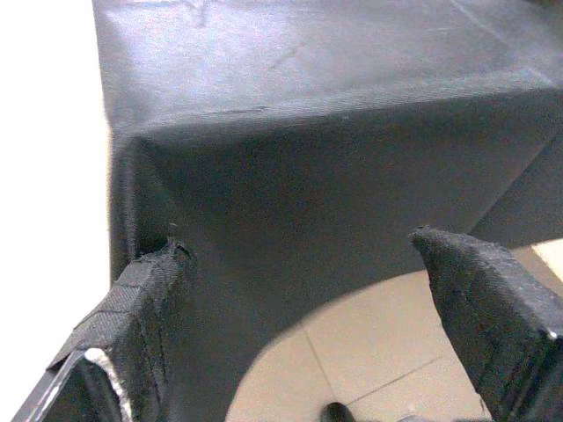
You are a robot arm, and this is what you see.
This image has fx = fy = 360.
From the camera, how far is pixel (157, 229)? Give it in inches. About 4.0 inches
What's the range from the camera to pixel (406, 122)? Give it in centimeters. About 12.5 centimeters
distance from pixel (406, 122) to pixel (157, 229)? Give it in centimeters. About 9.0 centimeters
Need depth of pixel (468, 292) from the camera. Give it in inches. About 3.1 inches
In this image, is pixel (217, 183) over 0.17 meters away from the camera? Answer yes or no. No
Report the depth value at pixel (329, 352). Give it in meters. About 0.709 meters
